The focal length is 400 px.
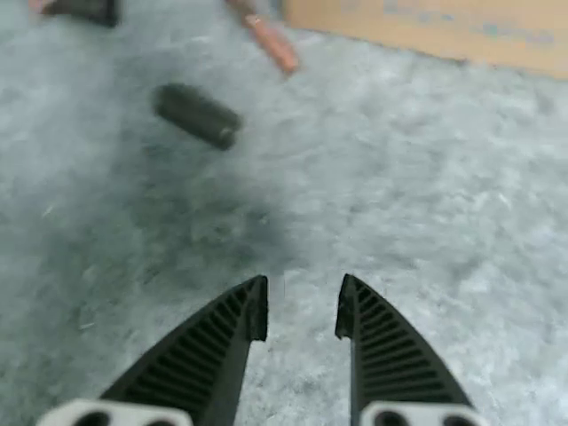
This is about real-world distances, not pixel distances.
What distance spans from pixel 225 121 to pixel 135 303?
85mm

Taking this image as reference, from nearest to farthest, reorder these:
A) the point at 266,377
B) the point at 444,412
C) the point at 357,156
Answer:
the point at 444,412
the point at 266,377
the point at 357,156

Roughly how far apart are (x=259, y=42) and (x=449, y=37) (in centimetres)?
8.7

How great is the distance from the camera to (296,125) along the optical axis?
0.186 meters

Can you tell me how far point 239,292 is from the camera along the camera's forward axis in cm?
11.9

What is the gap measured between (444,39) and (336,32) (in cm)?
4.9

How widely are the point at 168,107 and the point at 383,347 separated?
13.7cm

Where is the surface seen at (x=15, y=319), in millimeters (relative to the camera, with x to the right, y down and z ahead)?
(-114, 43, 163)

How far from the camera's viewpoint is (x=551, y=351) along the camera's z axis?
168mm

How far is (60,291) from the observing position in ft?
0.544

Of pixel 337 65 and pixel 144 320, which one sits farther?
pixel 337 65

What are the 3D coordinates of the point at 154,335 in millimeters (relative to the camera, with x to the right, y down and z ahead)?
(-57, 50, 164)

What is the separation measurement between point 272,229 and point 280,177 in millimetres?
24

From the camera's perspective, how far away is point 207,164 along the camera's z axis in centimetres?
18.0

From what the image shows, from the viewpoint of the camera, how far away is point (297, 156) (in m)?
0.183

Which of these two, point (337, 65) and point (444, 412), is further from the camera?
point (337, 65)

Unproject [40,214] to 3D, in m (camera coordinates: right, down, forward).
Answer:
(-0.109, 0.000, 0.173)

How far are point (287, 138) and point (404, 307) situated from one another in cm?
9.1

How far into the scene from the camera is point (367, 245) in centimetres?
17.5

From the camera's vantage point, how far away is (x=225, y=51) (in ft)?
0.630

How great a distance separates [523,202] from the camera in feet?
0.599

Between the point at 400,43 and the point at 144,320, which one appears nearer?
the point at 144,320

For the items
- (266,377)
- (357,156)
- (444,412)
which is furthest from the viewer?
(357,156)
